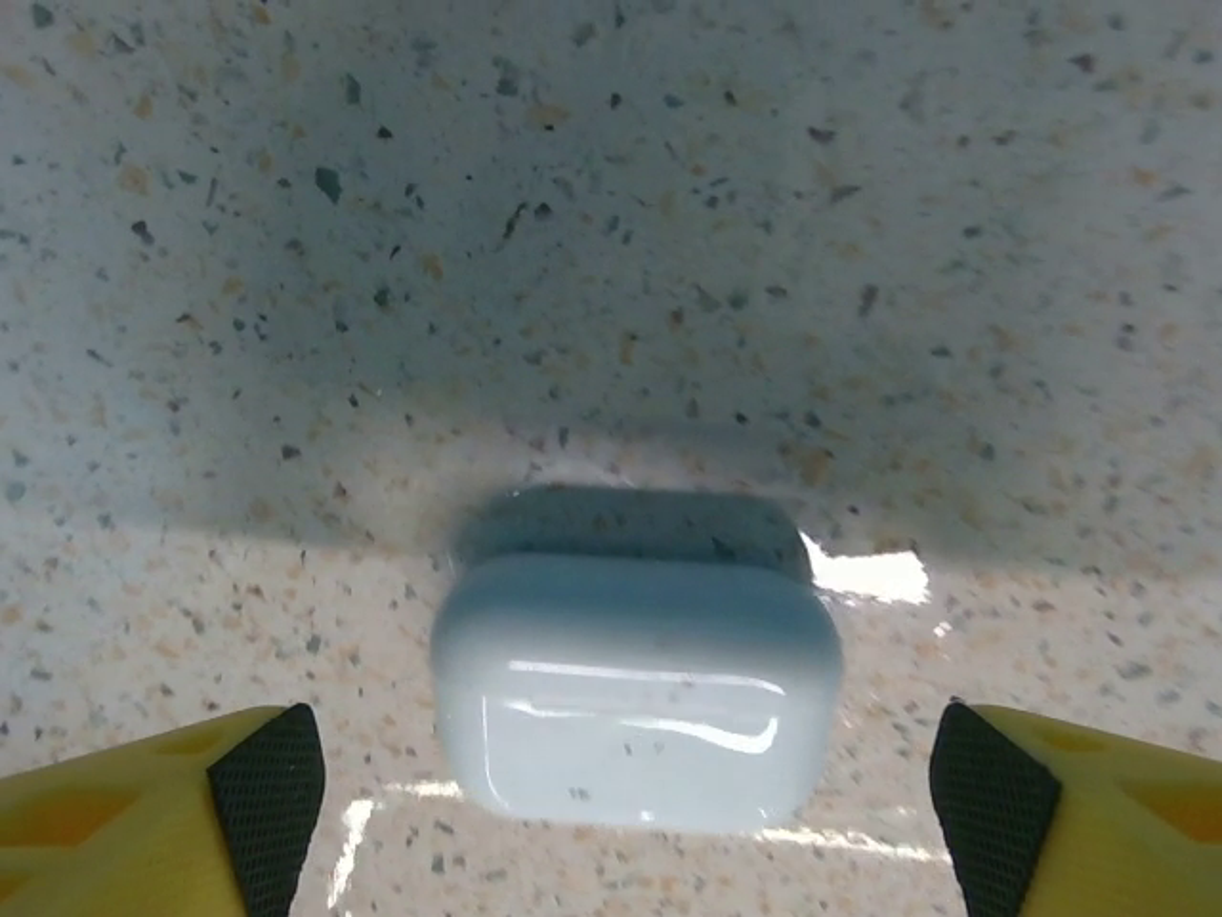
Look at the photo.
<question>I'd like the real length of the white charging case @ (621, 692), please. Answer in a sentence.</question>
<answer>I make the white charging case @ (621, 692) about 5.7 cm.</answer>
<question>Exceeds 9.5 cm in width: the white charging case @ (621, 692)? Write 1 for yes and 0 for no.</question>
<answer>0</answer>
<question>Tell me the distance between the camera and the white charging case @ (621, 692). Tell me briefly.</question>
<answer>About 10.3 cm.</answer>
